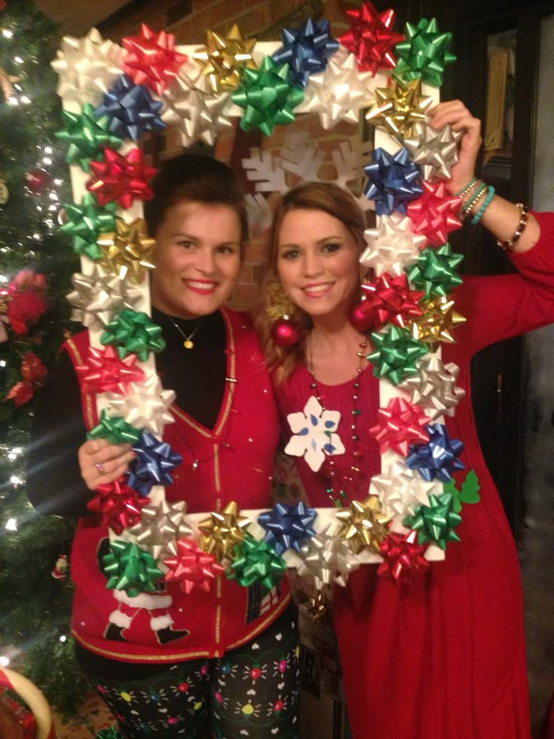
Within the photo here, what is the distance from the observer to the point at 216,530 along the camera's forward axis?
2.90ft

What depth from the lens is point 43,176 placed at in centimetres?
141

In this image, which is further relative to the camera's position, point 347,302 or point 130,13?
point 130,13

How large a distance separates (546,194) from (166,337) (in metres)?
0.94

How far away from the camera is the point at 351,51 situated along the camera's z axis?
2.71 ft

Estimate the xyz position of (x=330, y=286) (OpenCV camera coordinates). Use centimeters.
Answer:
(8, -13, 90)

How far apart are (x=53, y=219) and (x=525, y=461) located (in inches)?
51.0

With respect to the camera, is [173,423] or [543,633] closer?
[173,423]

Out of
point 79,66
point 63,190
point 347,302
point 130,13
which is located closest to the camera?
point 79,66

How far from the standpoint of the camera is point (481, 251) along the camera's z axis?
140 cm

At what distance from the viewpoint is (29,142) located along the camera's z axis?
1372 millimetres

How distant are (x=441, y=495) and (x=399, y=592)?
254 mm

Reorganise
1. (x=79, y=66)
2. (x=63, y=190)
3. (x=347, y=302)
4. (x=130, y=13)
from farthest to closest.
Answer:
(x=130, y=13) → (x=63, y=190) → (x=347, y=302) → (x=79, y=66)

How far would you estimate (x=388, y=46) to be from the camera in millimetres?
817

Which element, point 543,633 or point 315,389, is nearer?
point 315,389

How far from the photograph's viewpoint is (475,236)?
1.40m

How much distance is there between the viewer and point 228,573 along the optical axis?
0.90m

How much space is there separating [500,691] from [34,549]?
114cm

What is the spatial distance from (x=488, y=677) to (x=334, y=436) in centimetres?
54

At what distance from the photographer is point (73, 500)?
95 cm

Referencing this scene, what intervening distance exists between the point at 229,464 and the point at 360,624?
17.4 inches

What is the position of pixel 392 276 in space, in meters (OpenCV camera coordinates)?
(0.17, -0.14, 0.87)

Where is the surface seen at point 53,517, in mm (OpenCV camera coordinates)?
(-573, 378, 1519)
